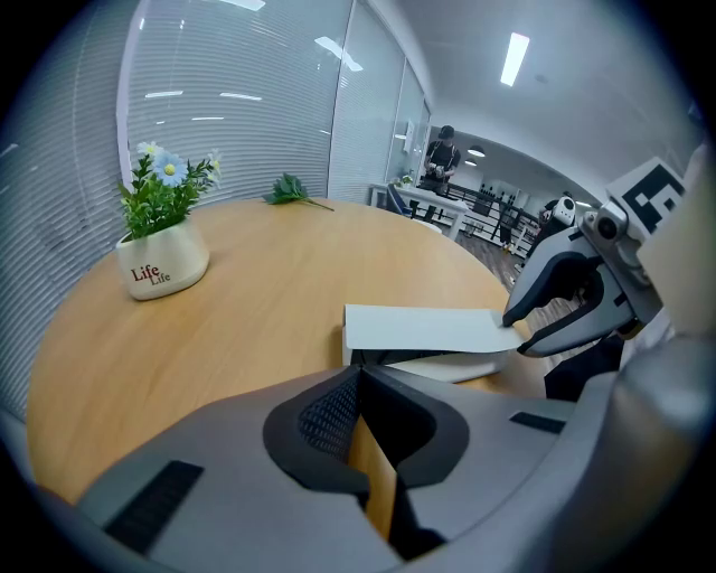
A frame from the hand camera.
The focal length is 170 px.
For the log: distance between the spot at x=493, y=234 and the spot at x=269, y=341? Answer in centimeters. Answer in JSON.
=> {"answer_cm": 483.3}
what is distance of the spot at x=200, y=290 to the camera
Answer in centimeters. Answer in JSON.
=> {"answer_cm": 17.0}
Find the distance between the spot at x=318, y=199 and the camera. Answer in centimeters. Answer in JSON.
=> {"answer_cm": 66.9}
